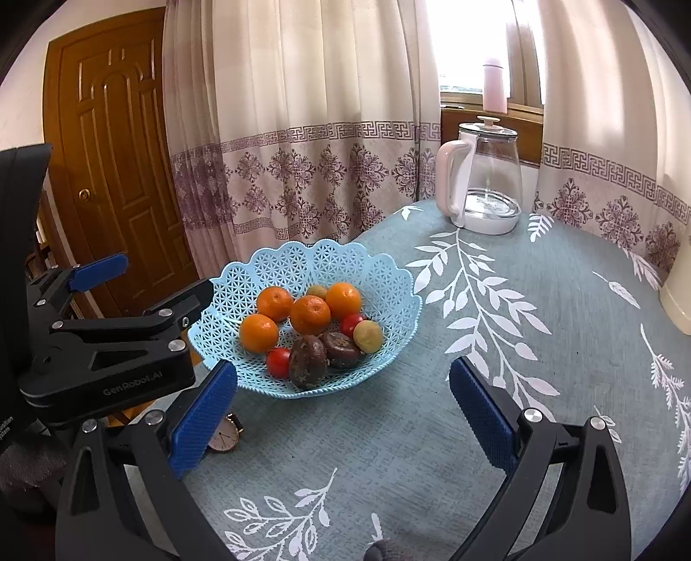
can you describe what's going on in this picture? a black and blue gripper is reaching over a table covered with a grey-blue leaf-patterned cloth. there's a light blue basket of fruit and other round items on it, plus a glass kettle further back. behind the table are patterned curtains, a window and a brown wooden door.
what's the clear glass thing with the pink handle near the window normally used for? boiling water
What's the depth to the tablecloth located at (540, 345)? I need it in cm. about 22.4 centimeters
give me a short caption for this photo robot gripper over a table with a fruit basket
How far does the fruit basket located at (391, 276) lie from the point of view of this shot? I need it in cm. about 28.2 centimeters
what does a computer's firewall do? blocks unwanted network traffic
